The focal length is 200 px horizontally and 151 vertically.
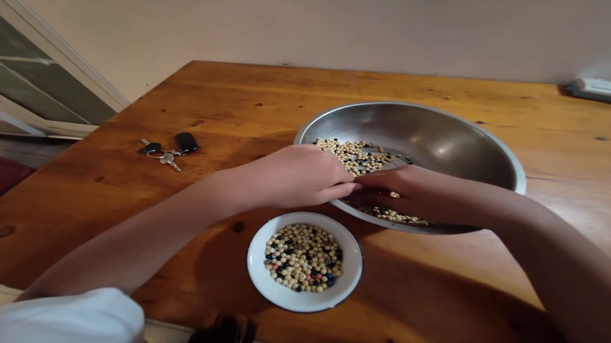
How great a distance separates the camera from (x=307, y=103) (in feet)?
1.40

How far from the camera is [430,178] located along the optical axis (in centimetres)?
17.4

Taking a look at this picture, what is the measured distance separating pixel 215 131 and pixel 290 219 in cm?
26.5

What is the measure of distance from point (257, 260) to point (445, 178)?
203mm

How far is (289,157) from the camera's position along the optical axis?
0.17 m

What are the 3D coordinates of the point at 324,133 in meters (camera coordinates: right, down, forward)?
(0.029, -0.079, 0.309)

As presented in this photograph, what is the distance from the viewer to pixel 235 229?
0.25 metres

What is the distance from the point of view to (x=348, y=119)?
0.31 metres

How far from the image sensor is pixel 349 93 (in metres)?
0.46

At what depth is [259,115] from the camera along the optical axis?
393 mm

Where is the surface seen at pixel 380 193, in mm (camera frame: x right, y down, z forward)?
(73, 28, 200)

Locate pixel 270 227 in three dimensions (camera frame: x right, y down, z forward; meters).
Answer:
(-0.039, 0.081, 0.218)

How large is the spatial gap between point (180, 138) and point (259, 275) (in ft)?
1.01

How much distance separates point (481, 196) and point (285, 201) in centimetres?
14.5

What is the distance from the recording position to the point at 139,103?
0.40 m

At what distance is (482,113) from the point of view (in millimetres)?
422
